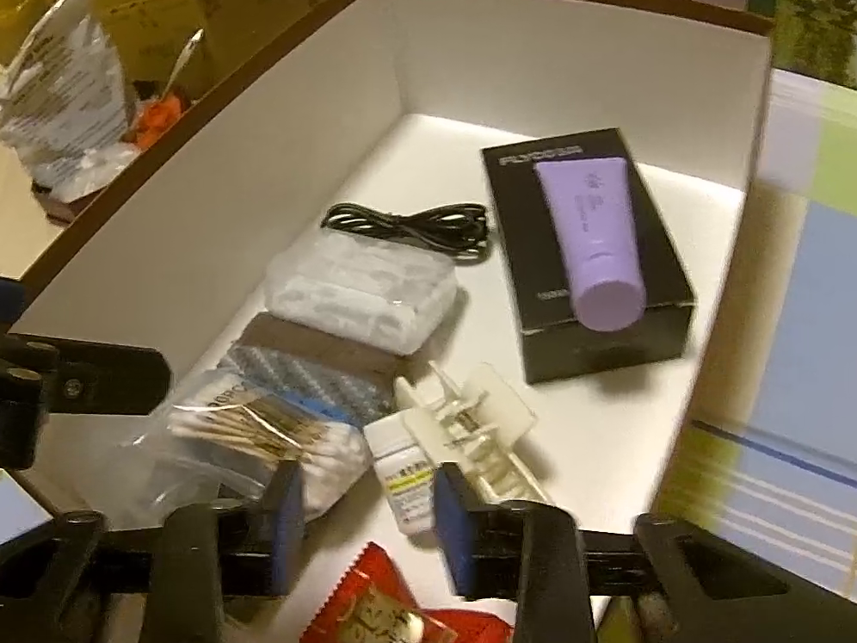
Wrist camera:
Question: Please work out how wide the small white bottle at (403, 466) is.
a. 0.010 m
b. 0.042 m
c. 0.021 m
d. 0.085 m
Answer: c.

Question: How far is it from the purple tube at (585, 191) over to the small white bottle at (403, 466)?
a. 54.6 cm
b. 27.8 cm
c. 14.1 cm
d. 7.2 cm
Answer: c.

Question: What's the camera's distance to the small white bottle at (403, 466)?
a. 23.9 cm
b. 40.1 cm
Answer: a.

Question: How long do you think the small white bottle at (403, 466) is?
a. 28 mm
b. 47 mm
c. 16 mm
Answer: b.

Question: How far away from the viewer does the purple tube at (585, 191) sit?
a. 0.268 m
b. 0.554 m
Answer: a.

